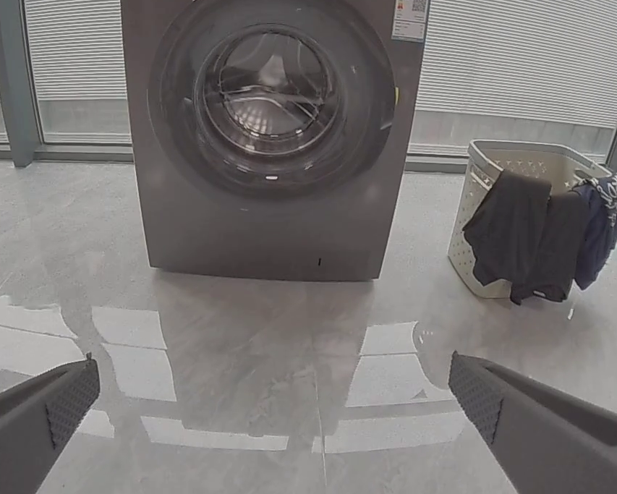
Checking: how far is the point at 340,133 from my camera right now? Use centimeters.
Approximately 73.9 cm

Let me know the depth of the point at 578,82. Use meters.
Approximately 1.500 m

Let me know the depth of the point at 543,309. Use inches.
Approximately 37.2 in

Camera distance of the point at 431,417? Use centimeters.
Approximately 69.4 cm

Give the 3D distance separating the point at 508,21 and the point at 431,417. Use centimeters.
Approximately 151.3 cm

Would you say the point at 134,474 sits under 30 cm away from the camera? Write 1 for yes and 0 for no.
0

